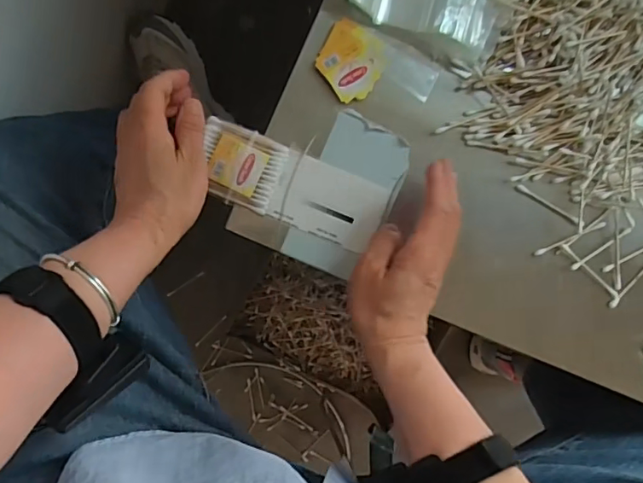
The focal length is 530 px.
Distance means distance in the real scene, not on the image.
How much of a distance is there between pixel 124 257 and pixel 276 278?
20.25 inches

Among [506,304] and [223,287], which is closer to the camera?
[506,304]

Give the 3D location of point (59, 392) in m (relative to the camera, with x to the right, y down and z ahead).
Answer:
(-0.159, 0.092, 0.324)

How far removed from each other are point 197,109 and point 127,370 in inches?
7.83

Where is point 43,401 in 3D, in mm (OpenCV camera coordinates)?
(-163, 93, 312)

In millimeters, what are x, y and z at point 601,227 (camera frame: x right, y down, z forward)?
(254, -13, 484)

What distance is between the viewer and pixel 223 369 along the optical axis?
0.898 metres

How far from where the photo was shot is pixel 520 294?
0.489m

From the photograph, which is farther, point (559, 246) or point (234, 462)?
point (559, 246)

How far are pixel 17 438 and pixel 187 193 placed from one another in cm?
18.3

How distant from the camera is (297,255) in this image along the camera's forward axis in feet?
1.520

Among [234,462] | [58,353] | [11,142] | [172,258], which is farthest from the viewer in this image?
[172,258]

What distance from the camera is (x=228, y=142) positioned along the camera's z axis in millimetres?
448

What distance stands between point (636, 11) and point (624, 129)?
0.331 ft

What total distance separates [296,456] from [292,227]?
573 millimetres

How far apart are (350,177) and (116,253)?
20.7cm

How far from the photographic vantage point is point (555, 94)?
46.8 centimetres

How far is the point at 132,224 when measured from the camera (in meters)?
0.369

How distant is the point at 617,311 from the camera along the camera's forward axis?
1.588 ft

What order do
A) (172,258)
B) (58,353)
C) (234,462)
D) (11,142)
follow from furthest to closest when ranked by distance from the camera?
1. (172,258)
2. (11,142)
3. (234,462)
4. (58,353)

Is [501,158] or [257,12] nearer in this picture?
[501,158]

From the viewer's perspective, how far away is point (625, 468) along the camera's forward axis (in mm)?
468

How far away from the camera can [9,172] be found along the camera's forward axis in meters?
0.433
